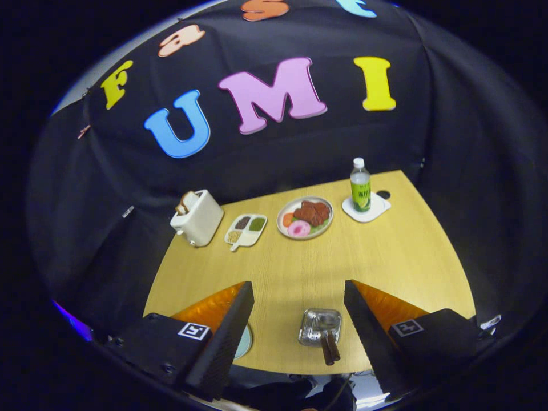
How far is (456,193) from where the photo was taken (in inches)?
23.01

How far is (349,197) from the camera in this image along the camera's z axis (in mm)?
675

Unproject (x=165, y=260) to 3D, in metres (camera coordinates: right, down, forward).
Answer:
(-0.538, 0.294, 0.768)

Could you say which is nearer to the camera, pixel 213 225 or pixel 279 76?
pixel 279 76

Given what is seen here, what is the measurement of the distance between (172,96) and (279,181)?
2.344 feet

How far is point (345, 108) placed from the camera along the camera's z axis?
2.011 feet

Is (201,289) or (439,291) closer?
(439,291)

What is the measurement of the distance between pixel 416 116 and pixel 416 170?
0.35m

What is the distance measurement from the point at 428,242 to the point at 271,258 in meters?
0.50

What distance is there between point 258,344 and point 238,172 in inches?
31.25

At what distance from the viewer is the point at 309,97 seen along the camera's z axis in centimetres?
59.8

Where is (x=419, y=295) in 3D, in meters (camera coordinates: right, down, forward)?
(0.341, 0.250, 0.294)

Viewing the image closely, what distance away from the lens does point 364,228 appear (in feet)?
1.77

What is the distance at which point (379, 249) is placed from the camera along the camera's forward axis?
1.500 feet

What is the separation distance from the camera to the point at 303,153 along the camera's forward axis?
2.558ft

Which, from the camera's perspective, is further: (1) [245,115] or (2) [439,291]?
(1) [245,115]

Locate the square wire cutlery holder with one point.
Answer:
[319, 326]

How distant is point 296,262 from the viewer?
532mm

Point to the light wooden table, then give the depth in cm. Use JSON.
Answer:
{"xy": [386, 257], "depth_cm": 42.8}
